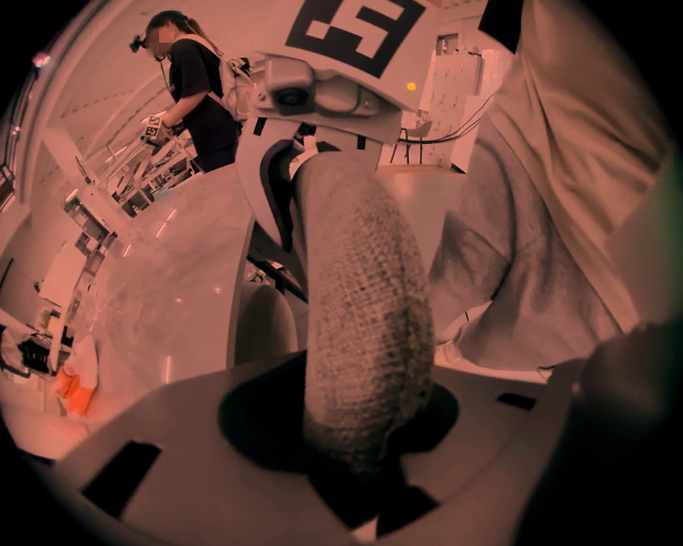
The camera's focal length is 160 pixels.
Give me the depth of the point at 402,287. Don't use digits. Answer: Ten centimetres
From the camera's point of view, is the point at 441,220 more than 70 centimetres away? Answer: Yes
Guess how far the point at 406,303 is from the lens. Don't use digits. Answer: Ten centimetres
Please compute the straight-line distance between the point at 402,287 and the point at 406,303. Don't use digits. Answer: One centimetre
